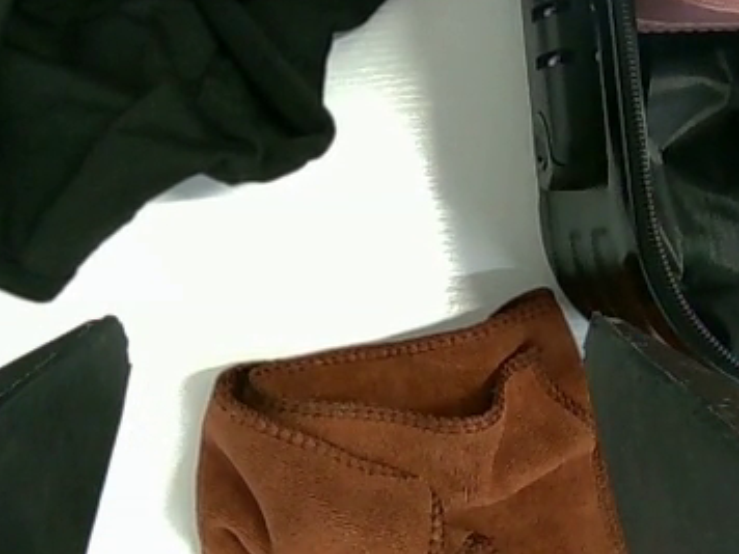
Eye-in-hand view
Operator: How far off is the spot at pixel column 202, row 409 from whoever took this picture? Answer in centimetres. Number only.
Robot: 31.2
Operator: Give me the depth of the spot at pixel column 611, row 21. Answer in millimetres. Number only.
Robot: 220
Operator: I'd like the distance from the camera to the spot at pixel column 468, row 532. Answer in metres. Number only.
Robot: 0.309
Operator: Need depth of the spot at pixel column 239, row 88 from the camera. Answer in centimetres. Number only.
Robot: 30.2
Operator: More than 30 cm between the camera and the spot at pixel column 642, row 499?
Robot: no
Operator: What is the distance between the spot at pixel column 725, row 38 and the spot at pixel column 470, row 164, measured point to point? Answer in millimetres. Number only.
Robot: 113
